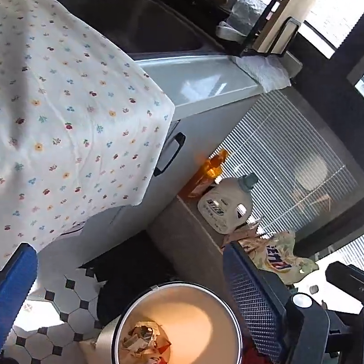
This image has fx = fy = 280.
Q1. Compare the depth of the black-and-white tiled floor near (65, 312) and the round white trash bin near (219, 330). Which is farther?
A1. That would be the black-and-white tiled floor.

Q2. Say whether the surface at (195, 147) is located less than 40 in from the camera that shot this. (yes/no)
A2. yes

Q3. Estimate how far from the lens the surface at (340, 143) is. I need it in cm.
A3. About 71 cm from the camera.

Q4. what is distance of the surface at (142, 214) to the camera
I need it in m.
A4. 0.88 m from the camera.

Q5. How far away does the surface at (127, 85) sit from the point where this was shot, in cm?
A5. 31 cm, roughly.

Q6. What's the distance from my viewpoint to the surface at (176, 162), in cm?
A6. It's 63 cm away.

